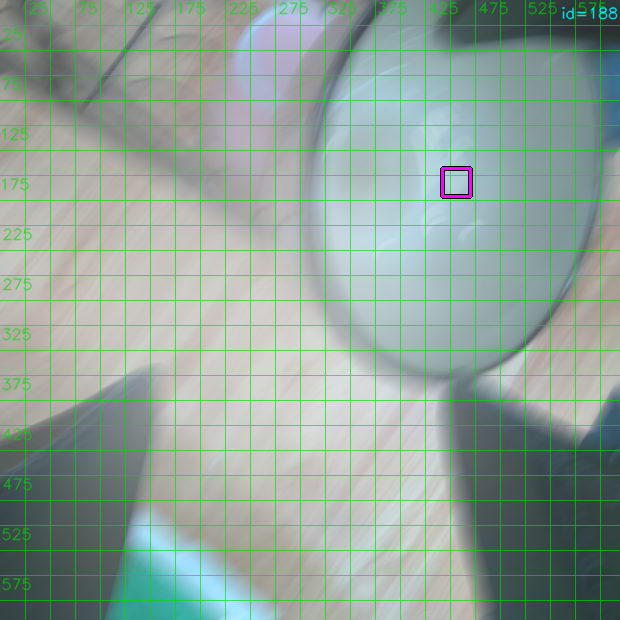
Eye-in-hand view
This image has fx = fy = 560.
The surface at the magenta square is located 0.117 m from the end effector's fingertips.
